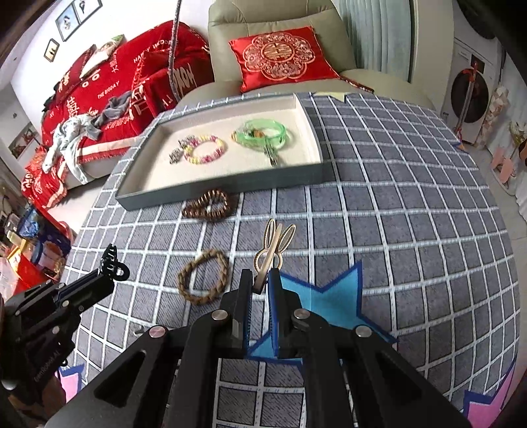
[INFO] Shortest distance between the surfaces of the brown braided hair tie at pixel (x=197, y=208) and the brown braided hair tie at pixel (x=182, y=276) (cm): 3.8 centimeters
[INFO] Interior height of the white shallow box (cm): 3.0 centimeters
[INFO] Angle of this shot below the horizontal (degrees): 54°
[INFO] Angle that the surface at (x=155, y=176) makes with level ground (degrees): 1°
